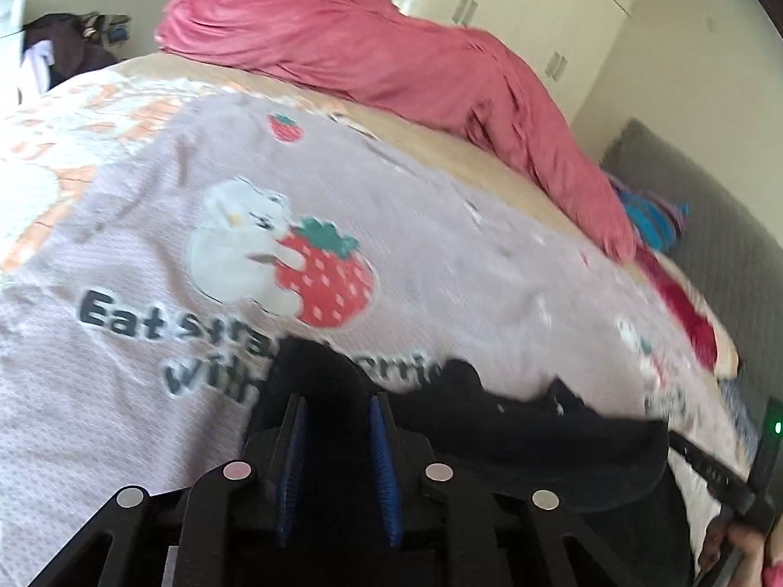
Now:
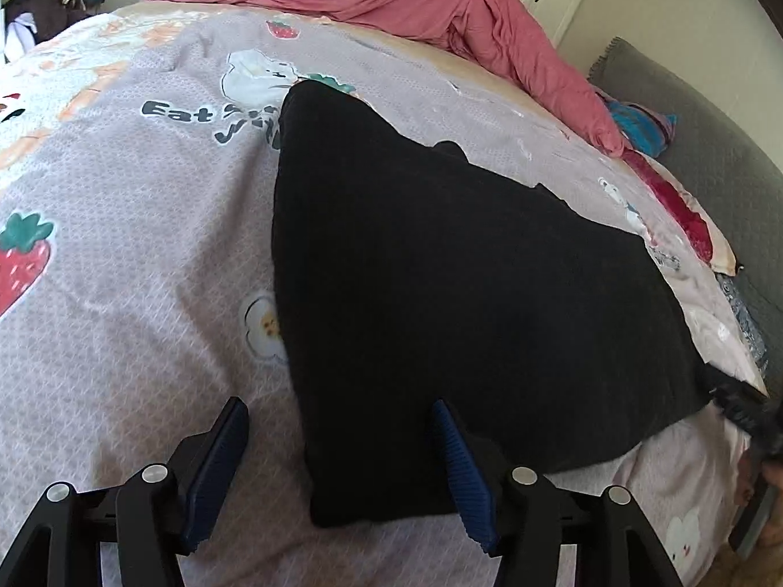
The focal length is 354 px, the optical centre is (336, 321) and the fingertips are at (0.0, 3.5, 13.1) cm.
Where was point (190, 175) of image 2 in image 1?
[131, 457]
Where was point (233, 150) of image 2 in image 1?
[183, 415]
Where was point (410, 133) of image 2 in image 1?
[416, 332]
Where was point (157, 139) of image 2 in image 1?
[93, 372]
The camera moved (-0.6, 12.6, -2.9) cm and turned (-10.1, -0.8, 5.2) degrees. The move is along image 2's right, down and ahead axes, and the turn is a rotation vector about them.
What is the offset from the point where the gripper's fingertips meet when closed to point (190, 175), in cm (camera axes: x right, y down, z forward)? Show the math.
Same point in image 1: (131, 457)
Lens distortion: too large to triangulate
Estimated depth ≈ 17.3 cm
Right of the camera ≈ -8.1 cm
Down from the camera ≈ -8.1 cm
From the fingertips = (right, down, depth) - fingertips = (-8.1, -8.1, 17.3) - (0.0, 3.5, 13.1) = (-8.1, -11.6, 4.2) cm
If I closed now, would that point be between the fingertips? no
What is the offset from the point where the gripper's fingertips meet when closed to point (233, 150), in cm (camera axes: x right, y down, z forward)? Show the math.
Same point in image 1: (183, 415)
Lens distortion: too large to triangulate
Estimated depth ≈ 18.6 cm
Right of the camera ≈ -6.1 cm
Down from the camera ≈ -10.1 cm
From the fingertips = (right, down, depth) - fingertips = (-6.1, -10.1, 18.6) - (0.0, 3.5, 13.1) = (-6.1, -13.6, 5.5) cm
If I closed now, would that point be between the fingertips? no
